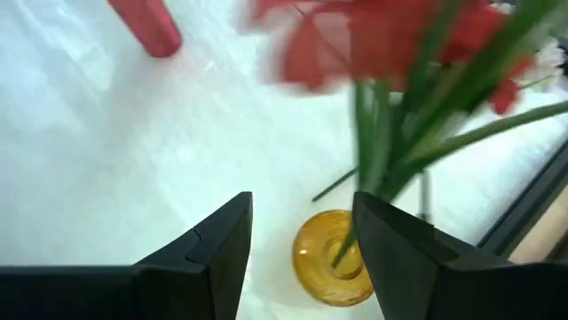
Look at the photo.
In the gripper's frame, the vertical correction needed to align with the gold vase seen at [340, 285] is 10.2 cm down.
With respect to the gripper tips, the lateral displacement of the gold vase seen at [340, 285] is 3.1 cm right.
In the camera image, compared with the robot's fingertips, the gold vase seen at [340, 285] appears lower.
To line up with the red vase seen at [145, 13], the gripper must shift left.
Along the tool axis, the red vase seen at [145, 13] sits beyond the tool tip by 24.2 cm.
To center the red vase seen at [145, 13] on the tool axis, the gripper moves 15.8 cm left and 9.5 cm up.
